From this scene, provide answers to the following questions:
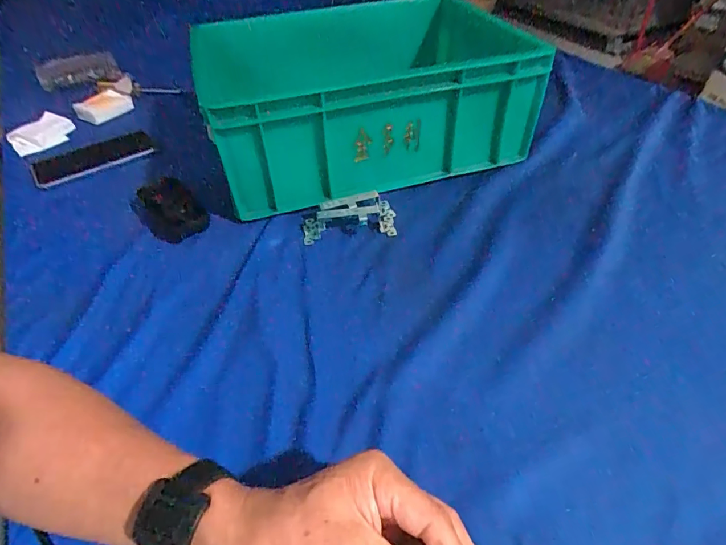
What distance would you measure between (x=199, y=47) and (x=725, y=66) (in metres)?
2.138

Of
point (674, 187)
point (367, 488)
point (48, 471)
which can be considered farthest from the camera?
point (674, 187)

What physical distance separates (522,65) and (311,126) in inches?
9.64

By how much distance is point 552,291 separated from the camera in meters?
0.488

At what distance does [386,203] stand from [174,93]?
45.9 centimetres

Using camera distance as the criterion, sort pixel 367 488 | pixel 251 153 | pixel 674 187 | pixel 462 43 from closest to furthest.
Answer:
pixel 367 488 < pixel 251 153 < pixel 674 187 < pixel 462 43

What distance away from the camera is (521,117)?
561 mm

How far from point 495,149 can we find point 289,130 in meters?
0.272

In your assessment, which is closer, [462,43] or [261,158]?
[261,158]

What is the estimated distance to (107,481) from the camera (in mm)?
266

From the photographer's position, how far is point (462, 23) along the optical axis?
748 mm

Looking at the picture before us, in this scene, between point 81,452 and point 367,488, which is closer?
point 367,488

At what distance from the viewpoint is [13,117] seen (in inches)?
37.03

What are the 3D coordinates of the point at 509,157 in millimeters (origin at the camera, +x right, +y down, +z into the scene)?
(195, -154, 594)

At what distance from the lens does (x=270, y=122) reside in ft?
1.495

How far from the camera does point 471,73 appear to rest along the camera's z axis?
486 millimetres

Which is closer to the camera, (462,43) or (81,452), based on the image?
(81,452)

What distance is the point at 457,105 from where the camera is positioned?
0.517 meters

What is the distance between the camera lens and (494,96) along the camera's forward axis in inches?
20.58

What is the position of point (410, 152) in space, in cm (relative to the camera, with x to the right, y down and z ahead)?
(5.8, -14.8, 54.8)

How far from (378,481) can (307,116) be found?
1.186 ft

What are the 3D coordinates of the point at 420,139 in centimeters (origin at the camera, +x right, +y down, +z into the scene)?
(7.0, -16.0, 53.9)
